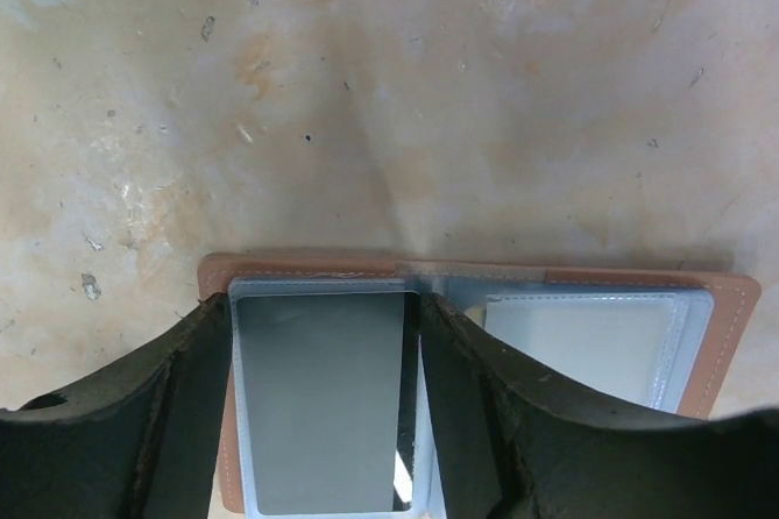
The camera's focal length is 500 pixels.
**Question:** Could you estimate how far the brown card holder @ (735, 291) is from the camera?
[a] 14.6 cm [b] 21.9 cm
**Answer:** a

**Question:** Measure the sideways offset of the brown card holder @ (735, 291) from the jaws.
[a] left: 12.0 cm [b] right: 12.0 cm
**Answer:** b

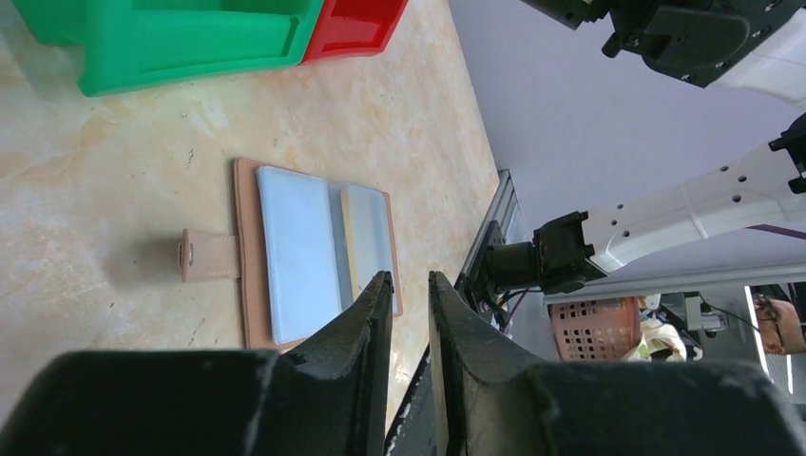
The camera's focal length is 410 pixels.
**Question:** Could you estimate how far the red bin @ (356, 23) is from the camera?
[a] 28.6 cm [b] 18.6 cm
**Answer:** a

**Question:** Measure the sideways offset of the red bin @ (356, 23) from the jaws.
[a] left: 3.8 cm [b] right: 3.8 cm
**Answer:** a

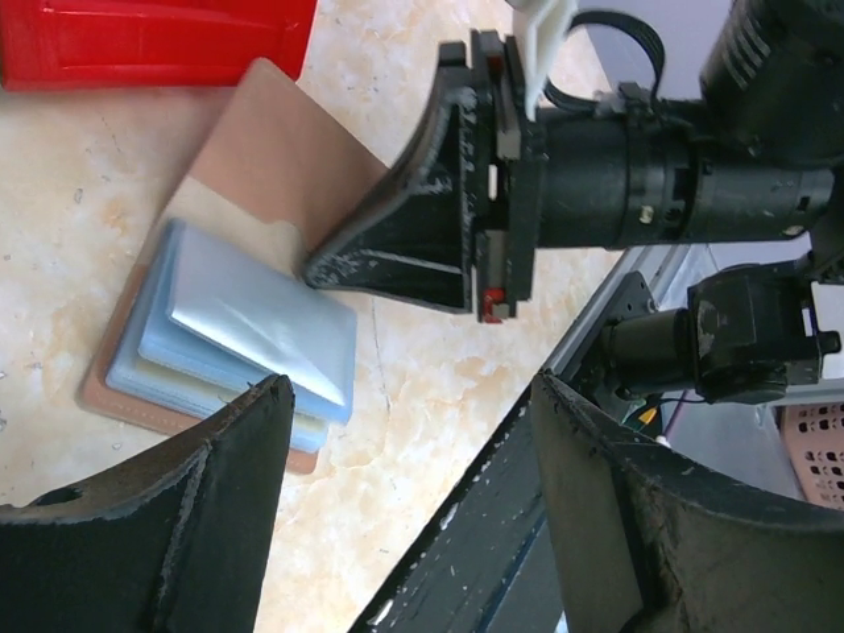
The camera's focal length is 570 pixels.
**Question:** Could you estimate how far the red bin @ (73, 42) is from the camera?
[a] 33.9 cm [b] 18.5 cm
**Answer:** b

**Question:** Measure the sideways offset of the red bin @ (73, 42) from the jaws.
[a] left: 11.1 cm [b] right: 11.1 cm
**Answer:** a

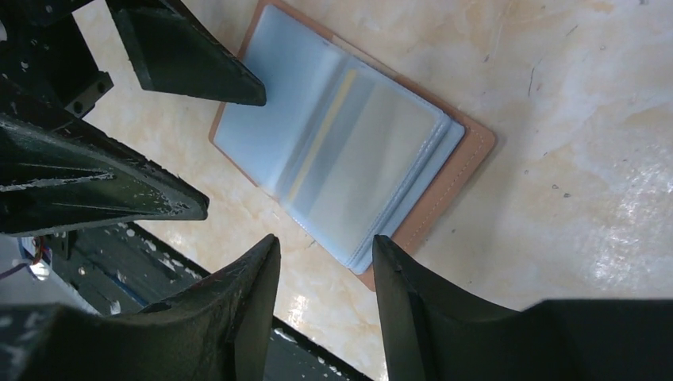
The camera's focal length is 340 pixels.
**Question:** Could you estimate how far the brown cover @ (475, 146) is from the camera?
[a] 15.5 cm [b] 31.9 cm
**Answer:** a

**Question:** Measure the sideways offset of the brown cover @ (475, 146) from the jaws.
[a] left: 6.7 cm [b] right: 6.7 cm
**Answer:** b

